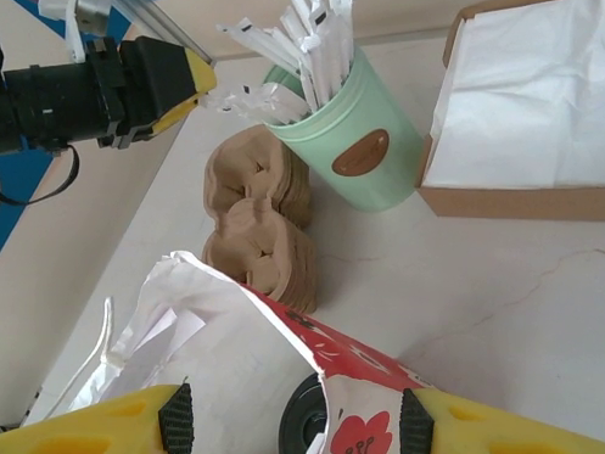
Q1. In the camera's view, shifting the gripper which way, right or left, would widen the sideways gap to the green cup?
A1. left

Q2. After mirroring the image left-to-right, on which side of the gripper, left or right, would the green cup sit?
A2. left

